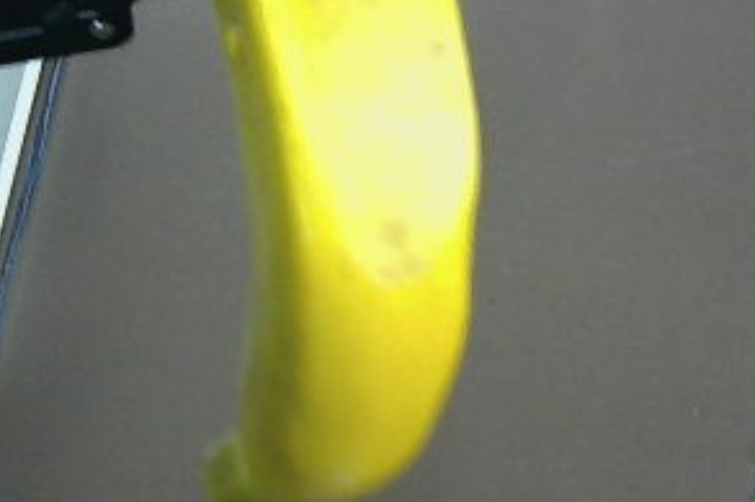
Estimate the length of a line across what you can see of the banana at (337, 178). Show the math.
True span ≈ 3.7 cm
Edge pixels: (247, 183), (477, 172)
Span in pixels = √((477 − 247)² + (183 − 172)²) = 230 px
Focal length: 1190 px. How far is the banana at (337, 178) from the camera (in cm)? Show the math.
Distance from the camera = focal length × true span ÷ span in pixels = 1190 × 3.7 ÷ 230 = 19.1 cm
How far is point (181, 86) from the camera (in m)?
0.583
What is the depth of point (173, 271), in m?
0.559
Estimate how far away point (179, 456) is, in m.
0.532
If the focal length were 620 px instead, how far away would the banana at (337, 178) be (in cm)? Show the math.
Distance from the camera = focal length × true span ÷ span in pixels = 620 × 3.7 ÷ 230 = 10.0 cm
